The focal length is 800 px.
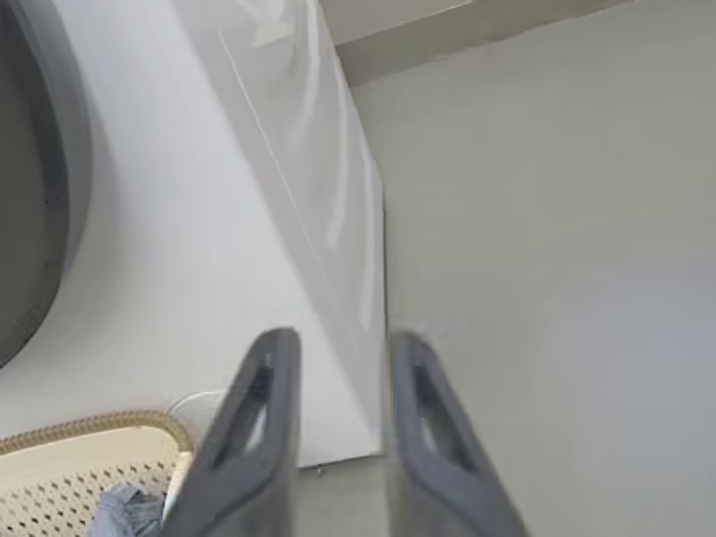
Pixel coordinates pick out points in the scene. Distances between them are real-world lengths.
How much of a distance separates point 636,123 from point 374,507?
0.536 meters

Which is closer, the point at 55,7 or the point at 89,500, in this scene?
the point at 55,7

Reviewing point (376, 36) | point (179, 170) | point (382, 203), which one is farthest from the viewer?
point (376, 36)

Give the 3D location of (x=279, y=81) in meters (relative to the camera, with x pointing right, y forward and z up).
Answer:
(-0.058, 0.580, 0.139)

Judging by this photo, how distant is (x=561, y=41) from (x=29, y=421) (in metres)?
0.863

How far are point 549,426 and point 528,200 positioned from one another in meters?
0.302

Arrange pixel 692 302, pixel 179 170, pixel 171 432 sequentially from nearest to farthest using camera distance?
pixel 179 170, pixel 171 432, pixel 692 302

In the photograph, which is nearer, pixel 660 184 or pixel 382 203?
pixel 660 184

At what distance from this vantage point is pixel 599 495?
1.840ft

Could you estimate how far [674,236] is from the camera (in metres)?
0.734

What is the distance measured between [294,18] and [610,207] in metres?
0.365

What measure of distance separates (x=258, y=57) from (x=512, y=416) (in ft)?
1.115

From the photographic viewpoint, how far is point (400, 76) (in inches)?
47.26

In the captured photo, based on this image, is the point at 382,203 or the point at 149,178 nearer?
the point at 149,178

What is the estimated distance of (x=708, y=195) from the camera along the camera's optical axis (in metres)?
0.761

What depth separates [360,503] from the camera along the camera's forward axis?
0.619m

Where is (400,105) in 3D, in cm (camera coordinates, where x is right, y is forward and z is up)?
(6.1, 112.0, 23.2)

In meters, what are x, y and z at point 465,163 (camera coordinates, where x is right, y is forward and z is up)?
(0.128, 0.948, 0.125)

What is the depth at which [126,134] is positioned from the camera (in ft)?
1.476

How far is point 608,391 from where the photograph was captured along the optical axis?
624 mm

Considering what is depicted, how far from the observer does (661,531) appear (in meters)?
0.527

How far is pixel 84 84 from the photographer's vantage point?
1.407ft

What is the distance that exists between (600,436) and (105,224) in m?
0.384
